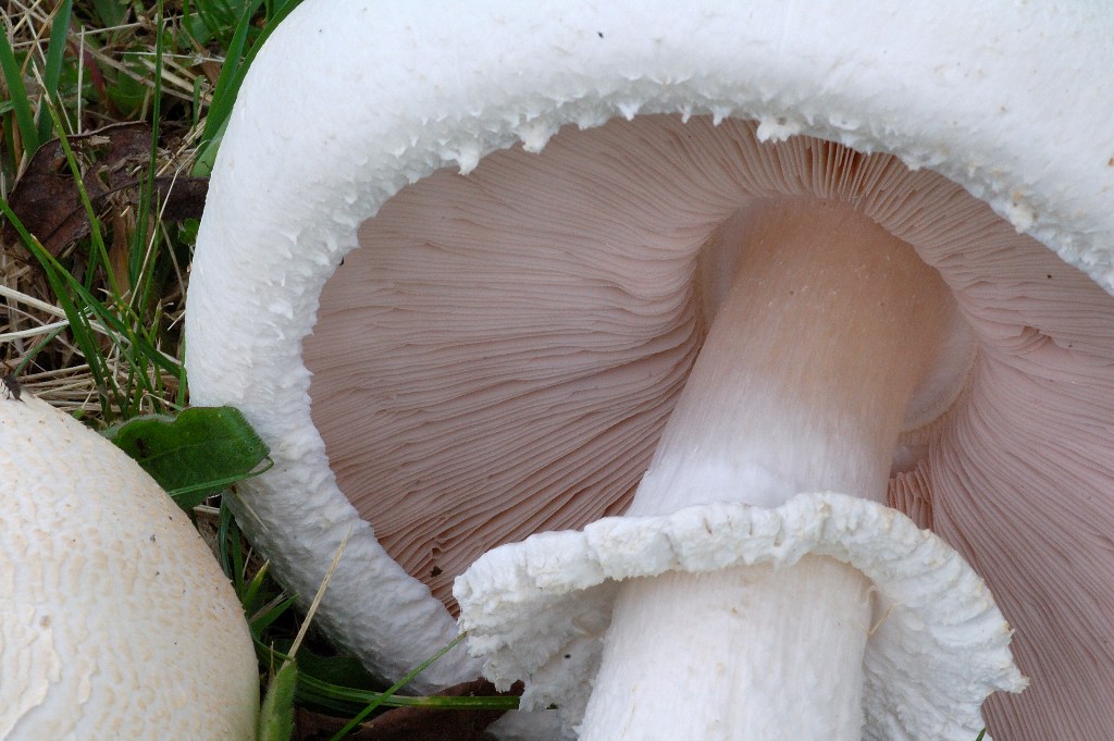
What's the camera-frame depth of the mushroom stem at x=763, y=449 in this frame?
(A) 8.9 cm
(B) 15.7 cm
(B)
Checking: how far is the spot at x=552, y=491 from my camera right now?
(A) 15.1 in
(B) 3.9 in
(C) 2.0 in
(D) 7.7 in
(D)
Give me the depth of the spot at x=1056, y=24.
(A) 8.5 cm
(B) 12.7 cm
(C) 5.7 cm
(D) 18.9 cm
(B)
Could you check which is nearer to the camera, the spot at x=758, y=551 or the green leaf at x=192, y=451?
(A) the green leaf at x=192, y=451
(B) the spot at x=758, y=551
(B)
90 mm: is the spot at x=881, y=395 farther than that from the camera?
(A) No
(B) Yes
(B)
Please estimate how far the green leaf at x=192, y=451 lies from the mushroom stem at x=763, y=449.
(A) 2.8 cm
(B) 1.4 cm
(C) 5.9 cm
(C)
